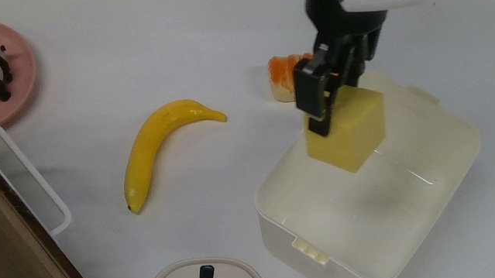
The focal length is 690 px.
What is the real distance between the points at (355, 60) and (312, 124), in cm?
7.5
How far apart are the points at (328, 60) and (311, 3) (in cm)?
5.1
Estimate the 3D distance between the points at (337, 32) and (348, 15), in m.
0.020
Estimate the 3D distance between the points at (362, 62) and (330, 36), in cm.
8.3
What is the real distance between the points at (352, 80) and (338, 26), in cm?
11.9
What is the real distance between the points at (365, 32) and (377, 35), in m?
0.097
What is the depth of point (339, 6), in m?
0.577
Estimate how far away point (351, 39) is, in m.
0.634
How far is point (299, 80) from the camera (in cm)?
61.6
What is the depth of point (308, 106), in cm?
64.5
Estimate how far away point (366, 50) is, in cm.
66.8
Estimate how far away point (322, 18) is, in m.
0.593
